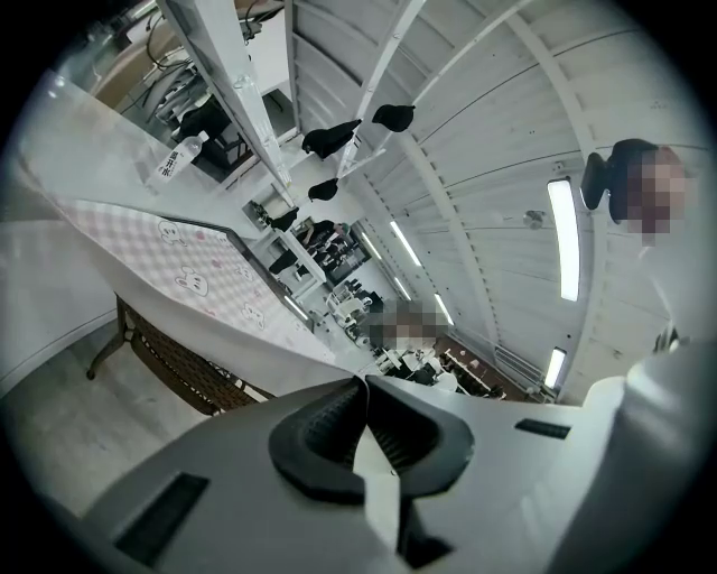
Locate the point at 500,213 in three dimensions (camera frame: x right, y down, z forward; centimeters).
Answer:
(157.3, -84.5, 149.6)

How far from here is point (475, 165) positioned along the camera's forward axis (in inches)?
53.51

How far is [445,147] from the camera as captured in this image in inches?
56.41

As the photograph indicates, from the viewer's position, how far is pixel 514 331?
216.7 cm

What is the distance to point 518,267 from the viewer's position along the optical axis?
65.89 inches

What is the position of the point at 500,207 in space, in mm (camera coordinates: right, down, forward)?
(1548, -894, 1458)

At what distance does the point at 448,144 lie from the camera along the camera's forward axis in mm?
1385

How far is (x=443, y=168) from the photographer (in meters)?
1.61

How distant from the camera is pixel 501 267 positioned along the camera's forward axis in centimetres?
184.8

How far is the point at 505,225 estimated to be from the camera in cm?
152.7

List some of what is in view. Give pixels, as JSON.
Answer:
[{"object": "tablecloth", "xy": [189, 276]}]
